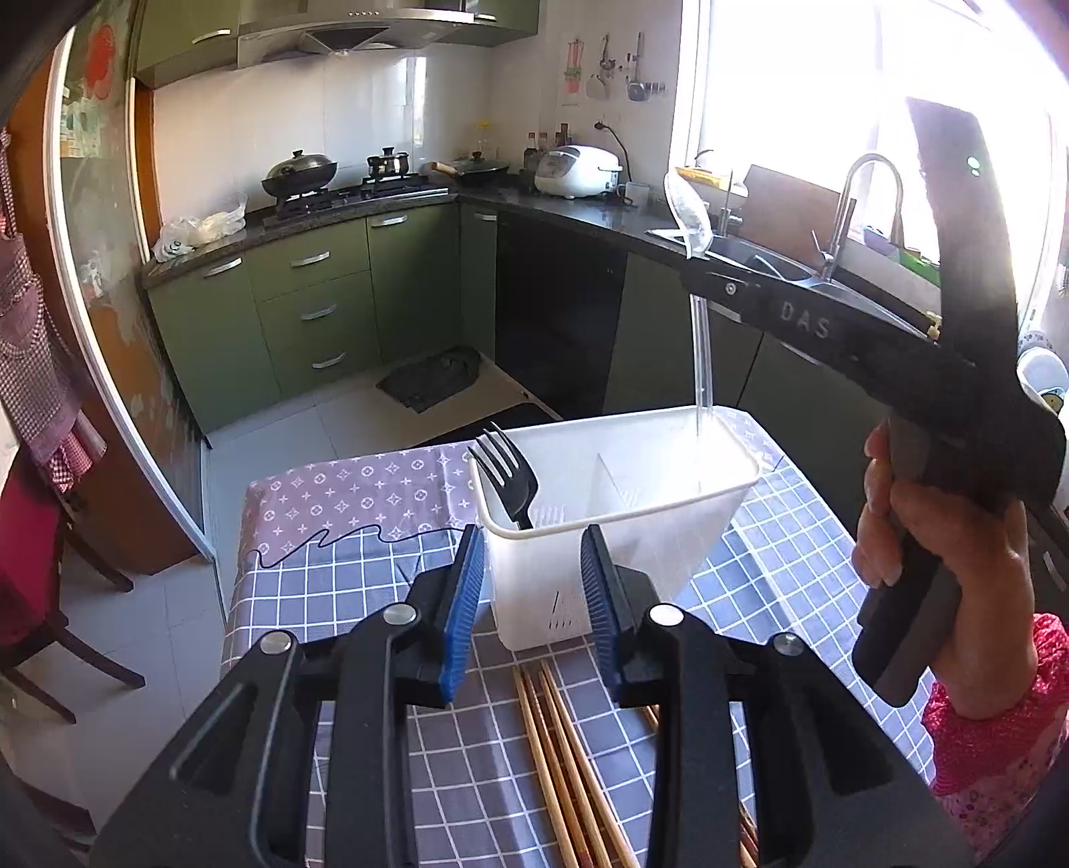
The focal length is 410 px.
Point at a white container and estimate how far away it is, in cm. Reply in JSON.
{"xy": [629, 474], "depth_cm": 23.6}
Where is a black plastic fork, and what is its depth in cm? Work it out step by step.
Position in the image: (514, 480)
Edges: (493, 486), (528, 464)
Size in the image = √((528 − 493)² + (486 − 464)²) = 41 px
Real size ≈ 2.0 cm
Distance = focal length × real size / size in the image = 410 × 2.0 / 41 = 20.0 cm
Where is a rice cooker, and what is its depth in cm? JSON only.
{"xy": [573, 170], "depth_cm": 124.9}
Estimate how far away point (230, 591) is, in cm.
93.4
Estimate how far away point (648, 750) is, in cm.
20.7
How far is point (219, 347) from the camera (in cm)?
118.4
